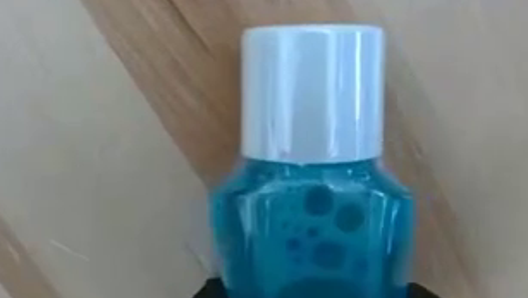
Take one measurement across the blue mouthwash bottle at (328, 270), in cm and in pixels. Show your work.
True span ≈ 3.1 cm
Opposite edges: (221, 270), (408, 270)
Span in the image = 408 − 221 = 187 px
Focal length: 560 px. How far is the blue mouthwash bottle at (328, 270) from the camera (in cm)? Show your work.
Depth = focal length × true span / span in the image = 560 × 3.1 / 187 = 9.3 cm
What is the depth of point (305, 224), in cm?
8.6
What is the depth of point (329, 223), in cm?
8.6
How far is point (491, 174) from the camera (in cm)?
10.3
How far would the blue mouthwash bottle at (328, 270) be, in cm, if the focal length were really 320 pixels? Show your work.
Depth = focal length × true span / span in the image = 320 × 3.1 / 187 = 5.3 cm
